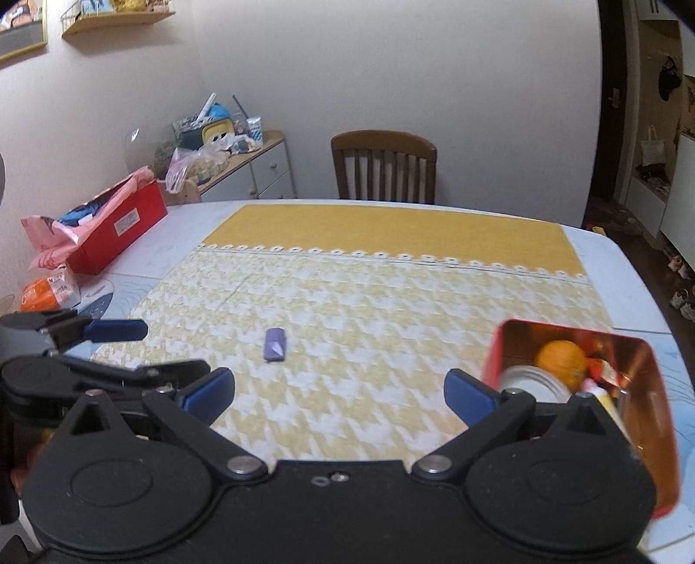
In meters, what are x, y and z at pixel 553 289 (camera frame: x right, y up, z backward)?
(0.293, 0.009, -0.378)

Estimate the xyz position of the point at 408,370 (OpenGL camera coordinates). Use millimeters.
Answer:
(68, -76, -318)

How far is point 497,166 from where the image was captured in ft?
3.545

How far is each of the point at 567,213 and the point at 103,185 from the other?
1.694m

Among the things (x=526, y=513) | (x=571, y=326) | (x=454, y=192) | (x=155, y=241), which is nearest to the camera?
(x=526, y=513)

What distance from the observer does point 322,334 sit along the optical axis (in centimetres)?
37.2

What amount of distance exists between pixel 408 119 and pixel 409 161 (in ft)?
0.575

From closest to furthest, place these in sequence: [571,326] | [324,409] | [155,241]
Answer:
[324,409]
[571,326]
[155,241]

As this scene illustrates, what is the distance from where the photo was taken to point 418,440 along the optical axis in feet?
0.845

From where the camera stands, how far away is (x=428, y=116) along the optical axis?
3.422ft

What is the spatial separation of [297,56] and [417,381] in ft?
4.103

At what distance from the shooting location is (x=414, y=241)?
0.500m

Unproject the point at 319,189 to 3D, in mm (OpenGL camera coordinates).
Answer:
(-96, 469, -1368)

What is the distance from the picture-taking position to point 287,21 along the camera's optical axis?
2.947 feet

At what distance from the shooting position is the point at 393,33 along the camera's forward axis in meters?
0.863

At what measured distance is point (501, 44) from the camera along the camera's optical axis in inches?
30.35

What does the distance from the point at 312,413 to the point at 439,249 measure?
0.316m

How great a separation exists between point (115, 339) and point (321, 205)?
0.503 metres

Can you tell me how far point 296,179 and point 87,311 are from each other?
107.9cm

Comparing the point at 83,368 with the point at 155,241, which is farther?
the point at 155,241

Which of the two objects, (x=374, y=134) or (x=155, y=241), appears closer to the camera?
(x=155, y=241)

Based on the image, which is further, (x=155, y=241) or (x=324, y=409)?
(x=155, y=241)

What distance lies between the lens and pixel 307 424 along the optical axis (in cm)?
28.2
